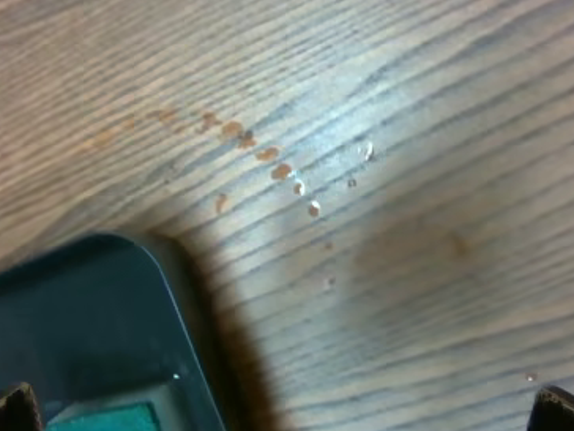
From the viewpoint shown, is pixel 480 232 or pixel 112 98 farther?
pixel 112 98

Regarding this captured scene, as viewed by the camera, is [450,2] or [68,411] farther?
[68,411]

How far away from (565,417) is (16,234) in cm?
24.6

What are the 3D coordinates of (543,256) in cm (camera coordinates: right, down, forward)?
(10.4, 1.7, 20.8)

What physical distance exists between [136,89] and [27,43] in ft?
0.193

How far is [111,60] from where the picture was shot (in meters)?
0.231

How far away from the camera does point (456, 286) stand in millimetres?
215

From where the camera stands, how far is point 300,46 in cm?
21.6

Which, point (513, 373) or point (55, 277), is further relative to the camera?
point (55, 277)

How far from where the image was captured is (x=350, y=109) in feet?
0.706

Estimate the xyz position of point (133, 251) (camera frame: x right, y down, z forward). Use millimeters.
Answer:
(-71, 17, 237)

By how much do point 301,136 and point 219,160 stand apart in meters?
0.038

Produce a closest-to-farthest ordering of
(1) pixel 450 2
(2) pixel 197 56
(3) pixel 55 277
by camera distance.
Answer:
1. (1) pixel 450 2
2. (2) pixel 197 56
3. (3) pixel 55 277

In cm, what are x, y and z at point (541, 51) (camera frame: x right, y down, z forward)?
(9.9, -6.4, 20.0)

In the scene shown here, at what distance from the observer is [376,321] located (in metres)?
0.223

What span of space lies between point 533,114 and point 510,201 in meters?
0.035

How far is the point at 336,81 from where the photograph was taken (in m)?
0.215

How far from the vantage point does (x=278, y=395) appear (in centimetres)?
23.4

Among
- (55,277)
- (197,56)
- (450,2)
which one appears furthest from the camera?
(55,277)

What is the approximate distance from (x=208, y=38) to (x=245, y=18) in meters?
0.018

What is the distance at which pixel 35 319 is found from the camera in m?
0.250

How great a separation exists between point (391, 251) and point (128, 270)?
0.397 ft

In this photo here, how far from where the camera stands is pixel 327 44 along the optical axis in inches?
8.43
